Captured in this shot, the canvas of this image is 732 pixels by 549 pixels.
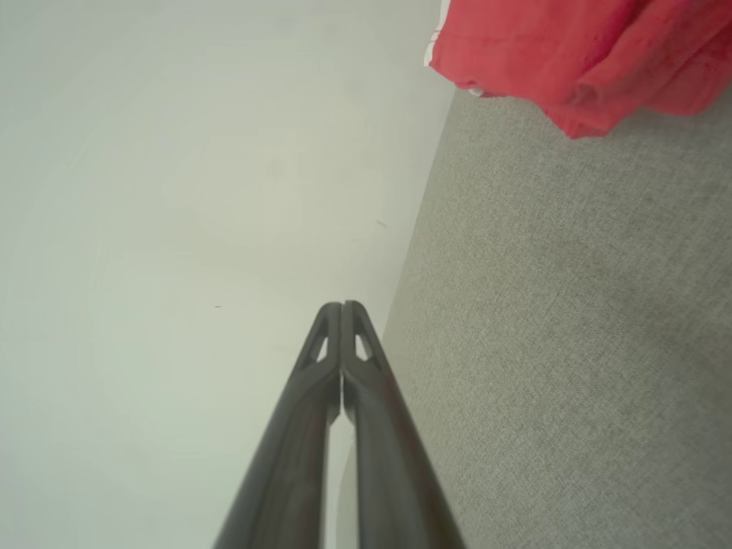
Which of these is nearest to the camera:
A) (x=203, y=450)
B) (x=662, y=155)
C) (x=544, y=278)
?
(x=662, y=155)

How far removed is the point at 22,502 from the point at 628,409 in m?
0.97

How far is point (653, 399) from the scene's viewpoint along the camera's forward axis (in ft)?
0.47

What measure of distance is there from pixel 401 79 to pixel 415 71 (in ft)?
0.07

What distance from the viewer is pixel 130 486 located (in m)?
0.65

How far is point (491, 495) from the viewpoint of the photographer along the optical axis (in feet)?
0.74

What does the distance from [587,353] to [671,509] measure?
6.8cm

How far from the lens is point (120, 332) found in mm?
567

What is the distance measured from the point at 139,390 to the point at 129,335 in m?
0.10

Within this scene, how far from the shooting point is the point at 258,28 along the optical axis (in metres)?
0.47

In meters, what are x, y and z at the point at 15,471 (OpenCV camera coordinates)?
(-0.645, 0.361, 0.620)

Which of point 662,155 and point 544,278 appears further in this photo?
point 544,278

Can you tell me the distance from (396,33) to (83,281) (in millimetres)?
561

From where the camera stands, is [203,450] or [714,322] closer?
[714,322]

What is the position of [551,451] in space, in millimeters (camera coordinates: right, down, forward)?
(95, 91, 185)

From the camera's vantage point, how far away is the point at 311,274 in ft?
1.95

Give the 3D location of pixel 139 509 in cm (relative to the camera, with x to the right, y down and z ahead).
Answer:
(-43.5, 45.1, 66.3)

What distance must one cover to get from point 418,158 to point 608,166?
0.38 metres

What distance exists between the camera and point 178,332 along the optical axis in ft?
1.89

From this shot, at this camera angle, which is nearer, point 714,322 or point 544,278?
point 714,322

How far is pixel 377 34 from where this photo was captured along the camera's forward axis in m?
0.48

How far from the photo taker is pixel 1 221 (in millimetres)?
494

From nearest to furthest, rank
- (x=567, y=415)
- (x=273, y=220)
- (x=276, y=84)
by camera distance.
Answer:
(x=567, y=415), (x=276, y=84), (x=273, y=220)
